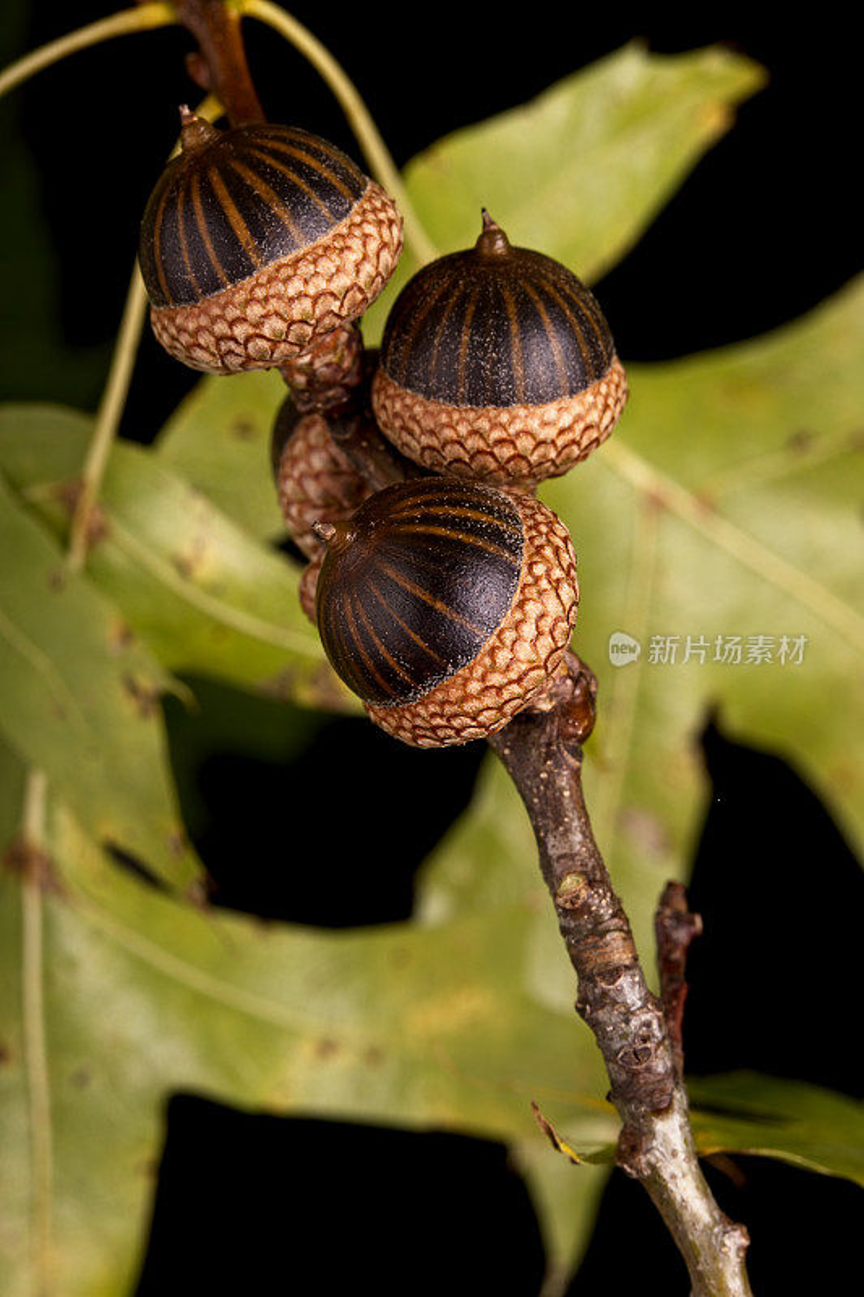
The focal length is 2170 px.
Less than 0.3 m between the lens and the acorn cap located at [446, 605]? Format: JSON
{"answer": true}
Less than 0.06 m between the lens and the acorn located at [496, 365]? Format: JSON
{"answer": false}
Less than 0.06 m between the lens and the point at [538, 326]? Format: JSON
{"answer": false}
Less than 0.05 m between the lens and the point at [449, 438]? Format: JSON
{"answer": false}
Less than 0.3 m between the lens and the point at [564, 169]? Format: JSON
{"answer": true}
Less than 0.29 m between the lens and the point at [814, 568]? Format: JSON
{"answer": true}
